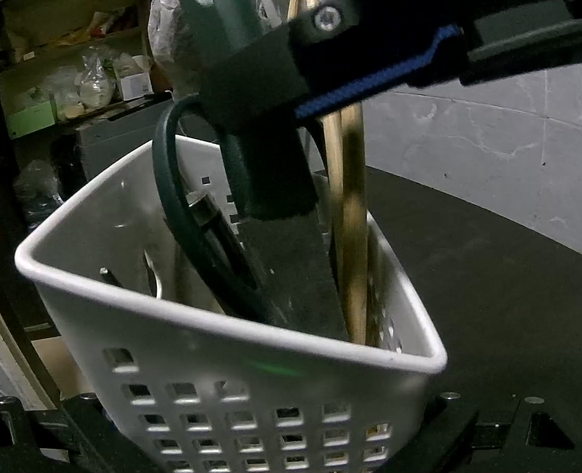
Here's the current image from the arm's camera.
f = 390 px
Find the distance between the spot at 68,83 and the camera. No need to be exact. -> 164 centimetres
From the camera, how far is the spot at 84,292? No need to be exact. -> 6 centimetres
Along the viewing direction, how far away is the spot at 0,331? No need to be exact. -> 73 centimetres
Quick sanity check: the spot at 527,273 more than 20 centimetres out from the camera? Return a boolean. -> true
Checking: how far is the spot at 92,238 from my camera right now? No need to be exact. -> 9 centimetres
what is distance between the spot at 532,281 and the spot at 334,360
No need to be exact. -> 36 centimetres
